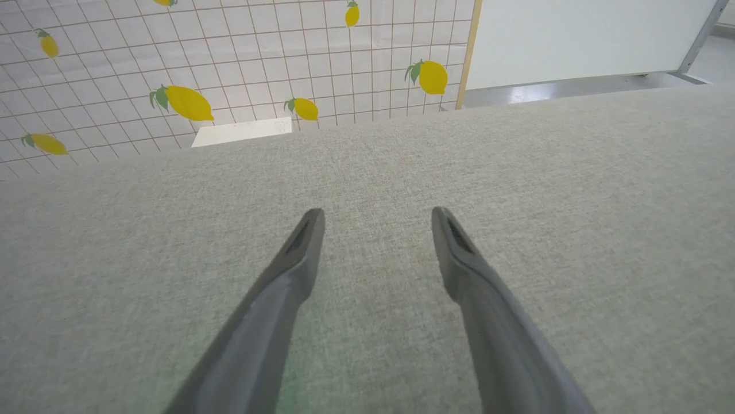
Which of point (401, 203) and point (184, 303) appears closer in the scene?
point (184, 303)

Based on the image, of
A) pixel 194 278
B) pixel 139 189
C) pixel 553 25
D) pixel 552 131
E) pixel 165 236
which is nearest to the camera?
pixel 194 278

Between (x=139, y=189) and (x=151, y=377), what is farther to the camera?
(x=139, y=189)

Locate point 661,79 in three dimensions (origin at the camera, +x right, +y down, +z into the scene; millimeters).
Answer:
(1287, -513, 1157)

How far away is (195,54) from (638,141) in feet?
2.39

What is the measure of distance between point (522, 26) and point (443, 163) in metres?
0.97

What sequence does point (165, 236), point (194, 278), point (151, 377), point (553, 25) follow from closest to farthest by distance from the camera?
point (151, 377)
point (194, 278)
point (165, 236)
point (553, 25)

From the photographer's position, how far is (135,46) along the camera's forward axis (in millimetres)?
545

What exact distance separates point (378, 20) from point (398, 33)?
5.6cm

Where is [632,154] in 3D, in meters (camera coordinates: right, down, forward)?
(0.195, -0.031, 0.199)

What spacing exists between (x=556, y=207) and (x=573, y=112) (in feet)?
0.52

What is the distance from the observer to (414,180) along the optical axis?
0.18 m

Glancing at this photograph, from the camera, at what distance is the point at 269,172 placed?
0.20m

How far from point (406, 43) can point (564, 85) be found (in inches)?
30.97

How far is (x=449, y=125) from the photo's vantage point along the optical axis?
245 millimetres

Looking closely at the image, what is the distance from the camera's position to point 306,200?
6.79 inches

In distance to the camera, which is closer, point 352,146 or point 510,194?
point 510,194

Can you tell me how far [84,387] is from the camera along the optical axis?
9.4cm

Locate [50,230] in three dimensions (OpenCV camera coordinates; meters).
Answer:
(-0.187, 0.020, 0.157)

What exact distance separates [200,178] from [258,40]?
0.52 meters

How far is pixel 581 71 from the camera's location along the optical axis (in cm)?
105.3

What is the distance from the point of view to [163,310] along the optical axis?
116mm

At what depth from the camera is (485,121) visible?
251 millimetres
